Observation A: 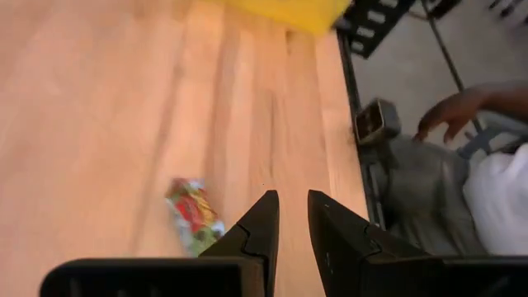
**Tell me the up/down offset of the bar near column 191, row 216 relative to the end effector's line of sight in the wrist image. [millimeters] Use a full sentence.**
The gripper's vertical error to the bar near column 191, row 216, expressed in its own frame, is 72 mm down.

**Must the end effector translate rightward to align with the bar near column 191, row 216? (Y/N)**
N.

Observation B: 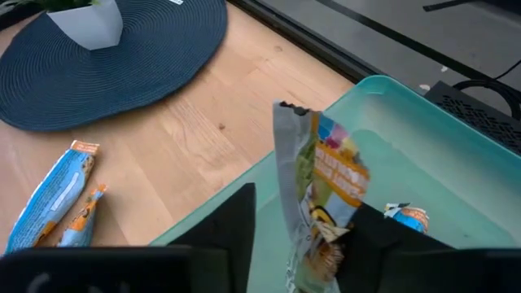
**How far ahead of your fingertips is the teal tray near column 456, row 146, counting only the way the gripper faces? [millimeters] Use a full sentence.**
Moving straight along its axis, the tool tip reaches the level of the teal tray near column 456, row 146 after 119 mm.

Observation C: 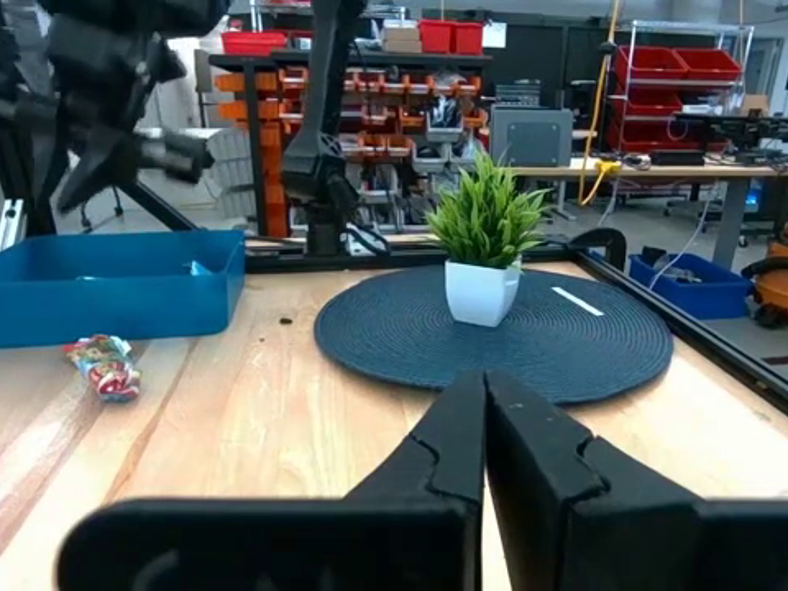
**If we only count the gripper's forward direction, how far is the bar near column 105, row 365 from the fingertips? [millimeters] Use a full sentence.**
The bar near column 105, row 365 lies ahead of the gripper tips, along the gripper axis, by 306 mm.

